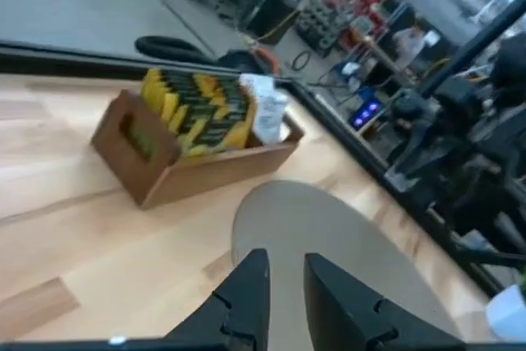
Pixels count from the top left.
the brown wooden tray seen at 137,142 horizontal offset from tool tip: left 10.1 centimeters
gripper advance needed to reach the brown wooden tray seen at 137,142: 17.2 centimeters
